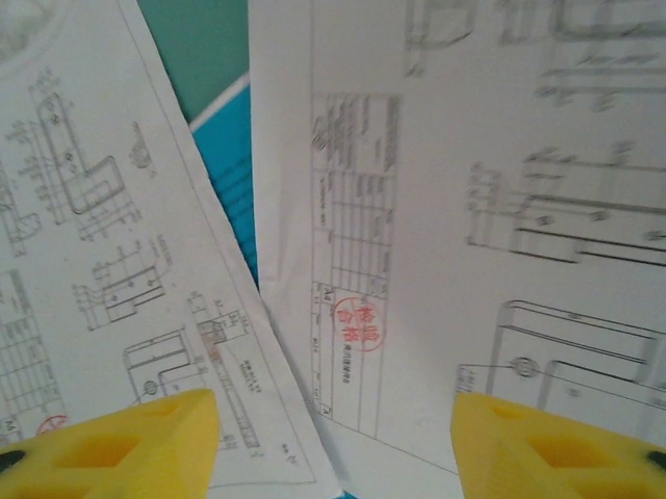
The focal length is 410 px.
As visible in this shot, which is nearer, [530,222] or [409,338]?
[530,222]

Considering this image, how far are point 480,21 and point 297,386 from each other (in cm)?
16.7

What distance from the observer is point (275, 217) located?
18.5cm

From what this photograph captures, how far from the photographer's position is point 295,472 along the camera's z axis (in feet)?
0.686

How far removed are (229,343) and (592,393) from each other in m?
0.157

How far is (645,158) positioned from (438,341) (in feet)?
0.291

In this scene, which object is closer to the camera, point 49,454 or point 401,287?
point 49,454

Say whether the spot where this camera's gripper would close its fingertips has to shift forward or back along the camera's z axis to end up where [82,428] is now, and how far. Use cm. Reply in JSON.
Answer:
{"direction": "back", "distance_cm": 2.2}

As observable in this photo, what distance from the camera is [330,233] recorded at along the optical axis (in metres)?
0.172

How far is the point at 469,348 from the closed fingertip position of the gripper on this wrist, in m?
0.078

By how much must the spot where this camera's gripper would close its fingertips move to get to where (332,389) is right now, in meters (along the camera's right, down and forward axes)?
(-0.001, 0.029, 0.102)

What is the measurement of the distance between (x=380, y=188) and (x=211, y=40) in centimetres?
10.0

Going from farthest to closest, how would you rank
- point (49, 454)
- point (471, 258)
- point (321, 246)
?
point (321, 246) > point (471, 258) > point (49, 454)

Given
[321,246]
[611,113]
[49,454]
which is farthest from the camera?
[321,246]

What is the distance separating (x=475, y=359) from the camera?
0.153 m

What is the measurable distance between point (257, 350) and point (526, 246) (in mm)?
132

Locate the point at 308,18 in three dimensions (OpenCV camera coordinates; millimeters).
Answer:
(-9, -87, 150)

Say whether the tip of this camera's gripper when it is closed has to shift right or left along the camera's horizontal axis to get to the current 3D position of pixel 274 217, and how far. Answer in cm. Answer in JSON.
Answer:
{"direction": "left", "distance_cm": 2.7}

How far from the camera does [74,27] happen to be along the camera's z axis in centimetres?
20.8

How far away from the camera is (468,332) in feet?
0.497

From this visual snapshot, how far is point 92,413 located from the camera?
0.817 feet

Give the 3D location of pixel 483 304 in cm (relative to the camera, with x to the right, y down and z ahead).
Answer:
(5.4, 1.8, 14.6)

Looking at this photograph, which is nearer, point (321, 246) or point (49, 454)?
point (49, 454)

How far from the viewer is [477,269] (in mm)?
143

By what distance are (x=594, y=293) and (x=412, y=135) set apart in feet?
0.253

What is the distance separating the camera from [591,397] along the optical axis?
0.442 feet

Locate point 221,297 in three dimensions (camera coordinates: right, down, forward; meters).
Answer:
(-0.056, 0.023, 0.206)
